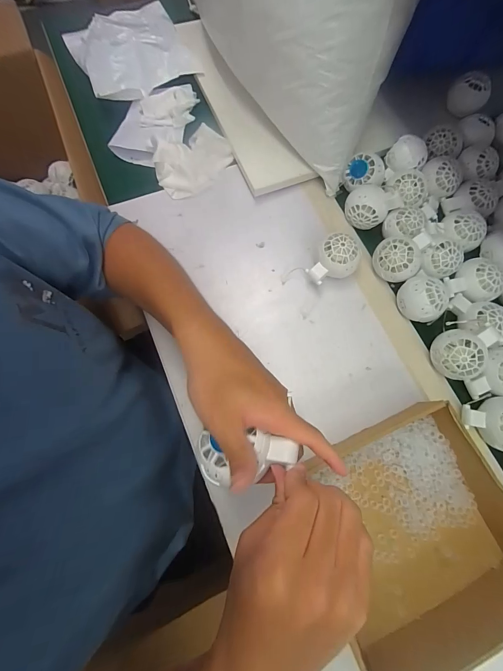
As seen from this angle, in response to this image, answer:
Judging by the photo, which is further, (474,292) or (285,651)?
(474,292)

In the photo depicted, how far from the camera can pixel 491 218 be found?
441 millimetres

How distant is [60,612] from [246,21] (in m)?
0.62

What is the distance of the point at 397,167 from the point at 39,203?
18.61 inches

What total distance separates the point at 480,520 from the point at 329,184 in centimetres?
48.8

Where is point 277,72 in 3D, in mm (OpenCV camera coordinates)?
(38, -355, 386)

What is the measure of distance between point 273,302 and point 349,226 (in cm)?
17.3

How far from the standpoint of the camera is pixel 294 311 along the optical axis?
17.35 inches

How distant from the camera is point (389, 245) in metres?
0.40

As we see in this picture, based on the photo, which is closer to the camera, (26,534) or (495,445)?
(26,534)

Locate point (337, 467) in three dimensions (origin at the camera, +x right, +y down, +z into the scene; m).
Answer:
(0.074, 0.106, 0.260)

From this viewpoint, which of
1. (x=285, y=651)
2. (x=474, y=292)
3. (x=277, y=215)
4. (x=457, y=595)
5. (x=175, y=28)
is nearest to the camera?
(x=285, y=651)

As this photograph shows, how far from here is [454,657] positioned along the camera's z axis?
291 millimetres

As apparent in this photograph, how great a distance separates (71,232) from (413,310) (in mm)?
408

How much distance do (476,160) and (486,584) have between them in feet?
1.81

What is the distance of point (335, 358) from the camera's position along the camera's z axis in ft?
1.39

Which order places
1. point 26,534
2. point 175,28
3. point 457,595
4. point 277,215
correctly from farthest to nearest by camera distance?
point 175,28 → point 277,215 → point 457,595 → point 26,534

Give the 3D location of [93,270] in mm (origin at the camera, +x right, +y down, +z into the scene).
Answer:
(-166, -74, 343)

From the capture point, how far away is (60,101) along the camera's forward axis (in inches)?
24.21

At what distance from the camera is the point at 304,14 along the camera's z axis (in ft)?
1.03

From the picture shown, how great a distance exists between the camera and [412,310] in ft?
1.31

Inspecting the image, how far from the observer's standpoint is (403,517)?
367mm
